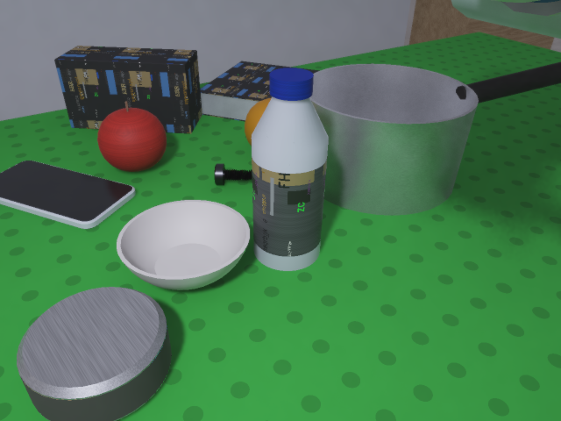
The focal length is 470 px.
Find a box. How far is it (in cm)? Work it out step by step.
Pixel: (131, 82)
Opposite edges: (61, 86), (199, 92)
Span in the image = √((199 − 61)² + (92 − 86)²) = 138 px
Real span ≈ 16.7 cm
Distance = focal length × real span ÷ span in the image = 470 × 16.7 ÷ 138 = 56.9 cm
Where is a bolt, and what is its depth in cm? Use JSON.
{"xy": [230, 174], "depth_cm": 48.2}
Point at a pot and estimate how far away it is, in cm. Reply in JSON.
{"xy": [401, 151], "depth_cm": 40.9}
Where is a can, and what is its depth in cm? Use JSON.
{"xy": [95, 355], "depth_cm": 26.5}
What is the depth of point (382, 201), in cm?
44.0
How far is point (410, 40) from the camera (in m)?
2.646
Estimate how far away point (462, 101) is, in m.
0.481
